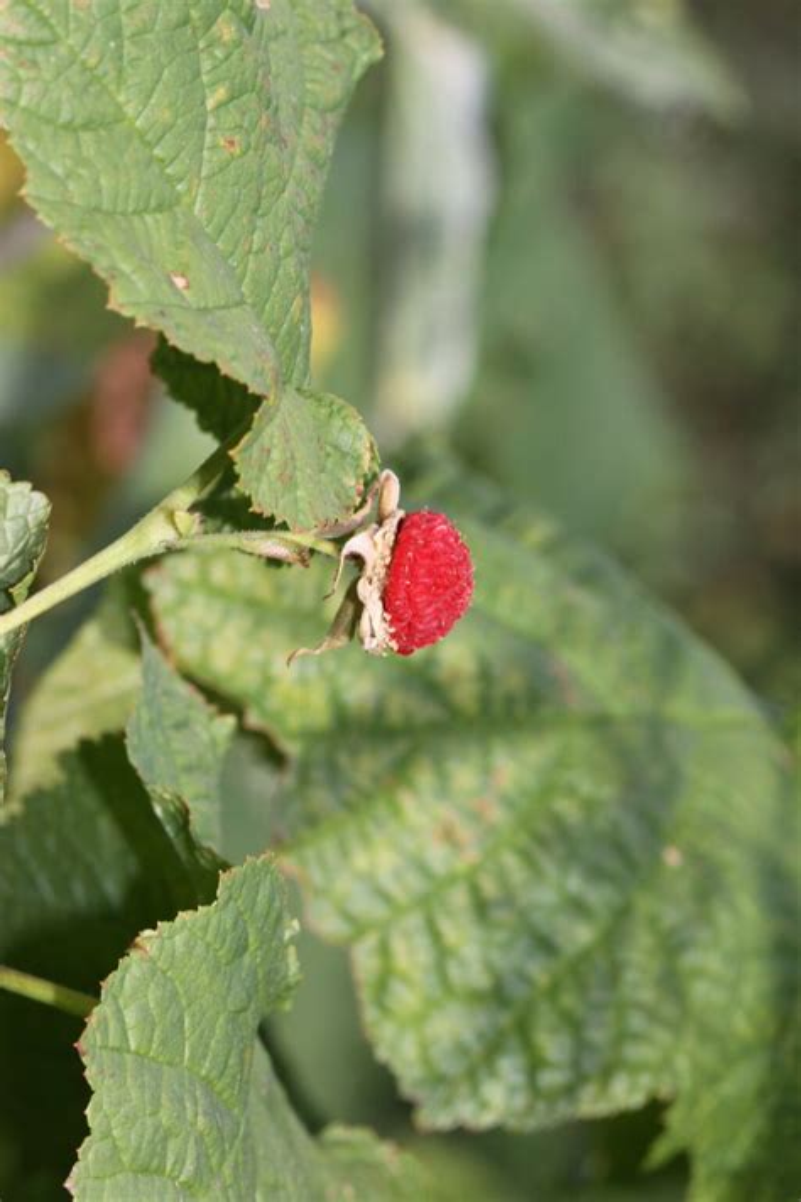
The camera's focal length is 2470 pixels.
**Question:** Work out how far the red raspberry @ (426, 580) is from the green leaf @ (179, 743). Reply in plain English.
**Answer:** Taking depth into account, the red raspberry @ (426, 580) and the green leaf @ (179, 743) are 1.7 inches apart.

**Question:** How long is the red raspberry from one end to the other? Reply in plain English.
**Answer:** At full length, the red raspberry measures close to 0.6 inches.

